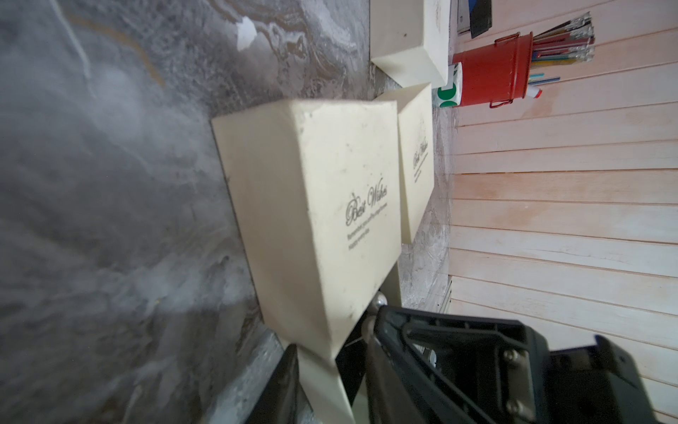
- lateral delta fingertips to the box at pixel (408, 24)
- 1.8 in to the right
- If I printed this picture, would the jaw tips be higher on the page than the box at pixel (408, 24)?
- no
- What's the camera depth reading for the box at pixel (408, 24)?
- 5.8 in
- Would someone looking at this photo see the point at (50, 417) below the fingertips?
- yes
